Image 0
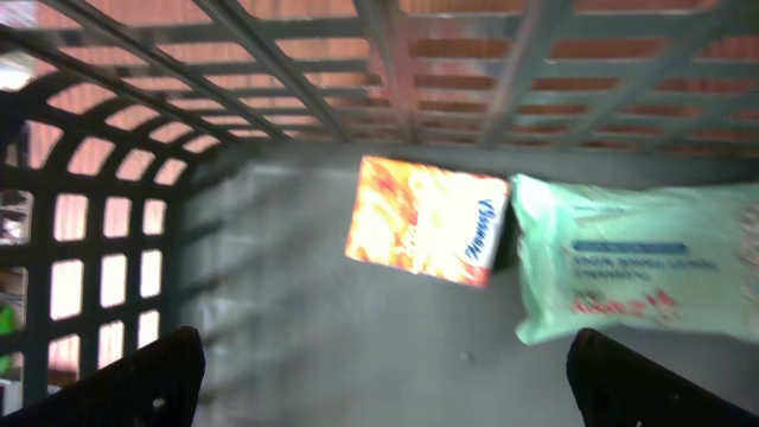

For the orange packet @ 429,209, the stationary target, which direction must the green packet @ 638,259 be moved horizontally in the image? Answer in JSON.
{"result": "left"}
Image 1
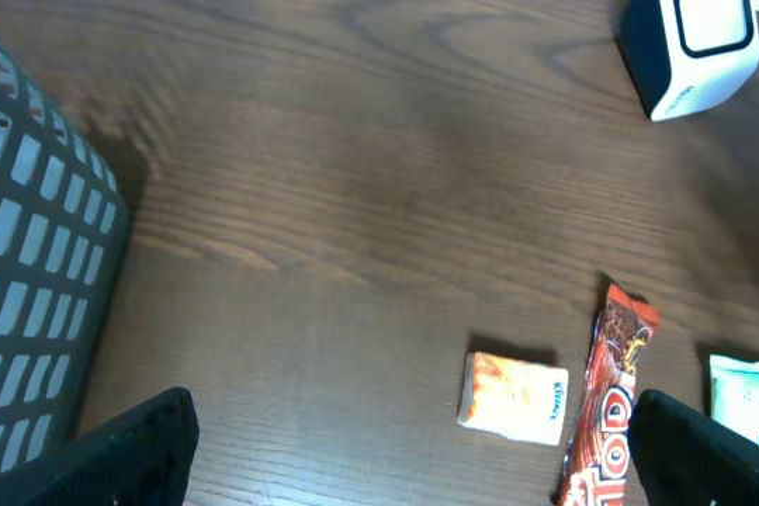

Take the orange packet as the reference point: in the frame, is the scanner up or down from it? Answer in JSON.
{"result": "up"}
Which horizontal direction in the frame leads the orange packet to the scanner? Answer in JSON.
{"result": "right"}
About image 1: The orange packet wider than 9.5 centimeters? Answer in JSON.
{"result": false}
